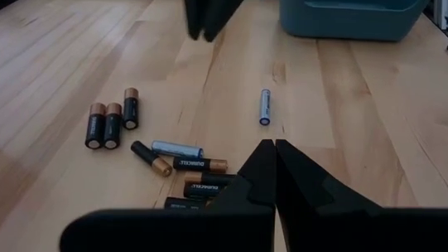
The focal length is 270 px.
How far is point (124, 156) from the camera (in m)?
0.228
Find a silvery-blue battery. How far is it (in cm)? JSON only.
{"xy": [167, 148], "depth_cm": 22.3}
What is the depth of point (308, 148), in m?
0.235
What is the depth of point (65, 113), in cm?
26.6
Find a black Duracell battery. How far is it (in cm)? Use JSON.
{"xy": [112, 130], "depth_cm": 23.2}
